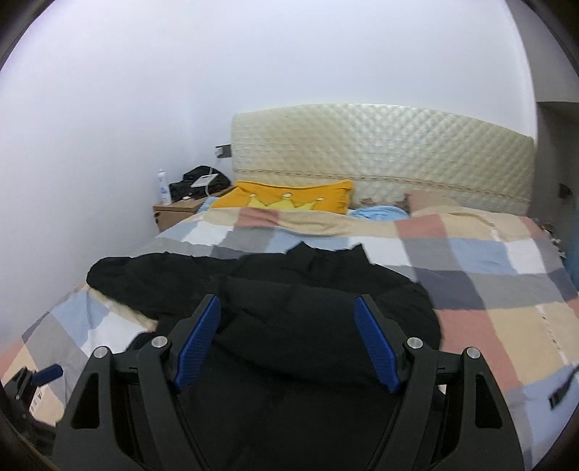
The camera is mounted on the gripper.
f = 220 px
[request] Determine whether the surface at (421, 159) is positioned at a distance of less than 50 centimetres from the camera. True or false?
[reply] false
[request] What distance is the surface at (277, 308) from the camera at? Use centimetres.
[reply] 32.6 centimetres.
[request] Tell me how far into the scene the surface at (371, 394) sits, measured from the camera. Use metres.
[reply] The camera is 0.235 metres from the surface at (371, 394).
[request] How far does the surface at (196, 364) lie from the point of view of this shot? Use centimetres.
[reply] About 7.4 centimetres.
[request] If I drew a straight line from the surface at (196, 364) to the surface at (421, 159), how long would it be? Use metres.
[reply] Close to 1.090 metres.
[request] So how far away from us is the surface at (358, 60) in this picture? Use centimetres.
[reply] Around 80.7 centimetres.
